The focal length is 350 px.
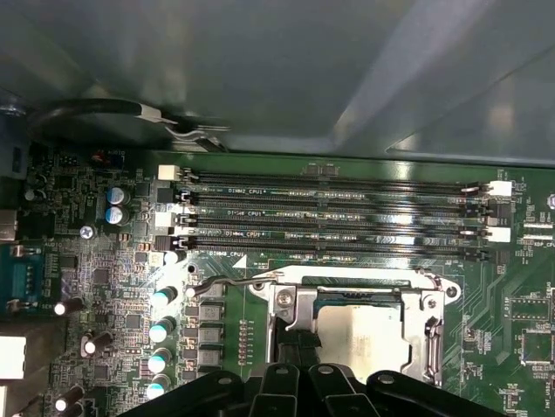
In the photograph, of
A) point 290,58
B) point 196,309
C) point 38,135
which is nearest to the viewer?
point 290,58

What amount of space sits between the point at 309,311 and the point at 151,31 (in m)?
0.129

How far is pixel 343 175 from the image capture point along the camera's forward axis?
17.0 centimetres

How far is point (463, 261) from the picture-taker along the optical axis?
0.172 metres

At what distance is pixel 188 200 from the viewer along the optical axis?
6.17 inches

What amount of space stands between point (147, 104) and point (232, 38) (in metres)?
0.057

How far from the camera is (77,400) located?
0.156 m

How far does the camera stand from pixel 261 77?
0.314 feet

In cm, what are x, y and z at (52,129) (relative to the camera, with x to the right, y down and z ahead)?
(-9.0, -3.1, 13.7)

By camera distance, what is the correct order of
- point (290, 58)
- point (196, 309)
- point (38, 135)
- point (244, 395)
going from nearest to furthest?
1. point (290, 58)
2. point (244, 395)
3. point (38, 135)
4. point (196, 309)

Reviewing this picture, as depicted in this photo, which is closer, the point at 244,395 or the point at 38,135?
the point at 244,395

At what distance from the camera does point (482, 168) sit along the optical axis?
0.565 feet

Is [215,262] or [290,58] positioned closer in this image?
[290,58]

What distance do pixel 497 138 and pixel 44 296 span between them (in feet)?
0.693

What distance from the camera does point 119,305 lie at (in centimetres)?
16.5

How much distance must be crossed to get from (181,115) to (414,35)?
0.295 feet

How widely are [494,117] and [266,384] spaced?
0.357 ft

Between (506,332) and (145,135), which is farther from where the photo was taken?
(506,332)

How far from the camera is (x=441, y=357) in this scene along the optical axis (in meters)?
0.165

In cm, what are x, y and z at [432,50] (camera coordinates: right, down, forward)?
(3.2, -3.3, 7.2)

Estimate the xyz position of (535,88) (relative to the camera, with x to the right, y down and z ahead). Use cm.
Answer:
(6.5, -3.0, 8.7)

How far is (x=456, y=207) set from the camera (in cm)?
16.9

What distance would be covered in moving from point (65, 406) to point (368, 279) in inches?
5.91
